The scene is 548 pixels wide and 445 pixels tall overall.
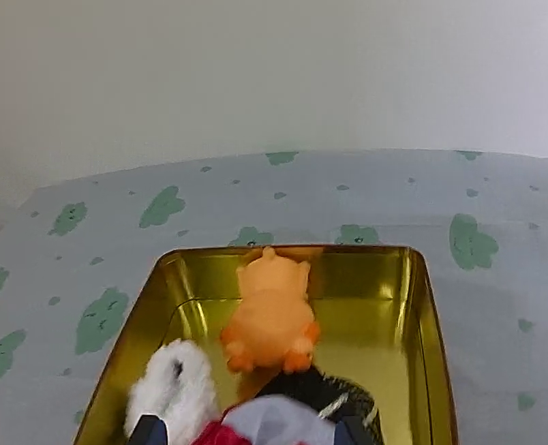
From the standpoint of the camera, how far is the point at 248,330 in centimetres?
22.9

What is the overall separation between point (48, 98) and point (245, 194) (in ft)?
0.994

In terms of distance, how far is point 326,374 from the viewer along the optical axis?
245mm

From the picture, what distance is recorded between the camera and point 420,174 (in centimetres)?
41.7

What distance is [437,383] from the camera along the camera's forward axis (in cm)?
18.8

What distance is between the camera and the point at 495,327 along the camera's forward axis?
254 millimetres

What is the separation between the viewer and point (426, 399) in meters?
0.207

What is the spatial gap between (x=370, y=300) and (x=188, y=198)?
235mm

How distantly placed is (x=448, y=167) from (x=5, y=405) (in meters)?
0.467

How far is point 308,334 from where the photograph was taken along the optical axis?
0.753 ft

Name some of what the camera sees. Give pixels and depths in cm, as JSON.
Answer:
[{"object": "gold tin", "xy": [434, 333], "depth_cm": 20.3}]

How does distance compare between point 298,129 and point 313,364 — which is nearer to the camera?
point 313,364

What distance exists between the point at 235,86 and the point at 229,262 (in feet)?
0.800

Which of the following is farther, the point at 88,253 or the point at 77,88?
the point at 77,88

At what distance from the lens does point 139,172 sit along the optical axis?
516 mm

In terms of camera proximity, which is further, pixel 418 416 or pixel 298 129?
pixel 298 129

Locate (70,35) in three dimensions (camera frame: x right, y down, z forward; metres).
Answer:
(-0.233, -0.237, 0.427)

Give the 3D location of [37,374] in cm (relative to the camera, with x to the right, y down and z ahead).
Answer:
(-18.3, 10.9, 26.9)
